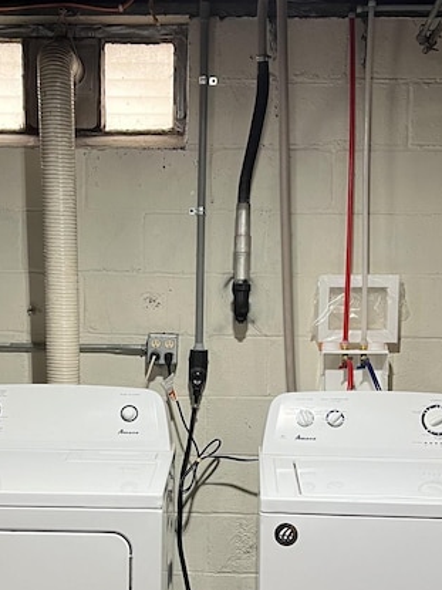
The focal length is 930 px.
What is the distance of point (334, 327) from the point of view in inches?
108

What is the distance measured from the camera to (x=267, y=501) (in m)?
1.93

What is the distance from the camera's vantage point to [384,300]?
2755 mm

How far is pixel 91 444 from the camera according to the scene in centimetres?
249

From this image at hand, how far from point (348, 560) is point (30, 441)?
983 mm

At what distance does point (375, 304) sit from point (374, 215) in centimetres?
26

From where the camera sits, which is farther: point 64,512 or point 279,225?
point 279,225

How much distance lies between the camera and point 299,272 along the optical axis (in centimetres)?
277

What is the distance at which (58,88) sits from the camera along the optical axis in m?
2.60

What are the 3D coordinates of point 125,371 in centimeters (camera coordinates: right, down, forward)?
(-29, 23, 276)

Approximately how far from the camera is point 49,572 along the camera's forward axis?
1.94 meters

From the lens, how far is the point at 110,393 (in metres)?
2.53

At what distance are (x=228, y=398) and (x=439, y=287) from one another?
0.70 m

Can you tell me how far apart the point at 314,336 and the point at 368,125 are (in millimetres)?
624

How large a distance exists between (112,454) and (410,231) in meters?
1.09

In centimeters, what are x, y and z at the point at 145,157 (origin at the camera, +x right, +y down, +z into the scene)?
(-22, -40, 275)

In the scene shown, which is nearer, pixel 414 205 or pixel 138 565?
pixel 138 565

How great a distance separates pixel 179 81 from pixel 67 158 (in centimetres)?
45

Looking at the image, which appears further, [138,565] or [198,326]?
[198,326]

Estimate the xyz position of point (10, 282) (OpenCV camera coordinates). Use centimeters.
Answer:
(-63, -4, 276)

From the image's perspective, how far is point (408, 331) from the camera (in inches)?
109
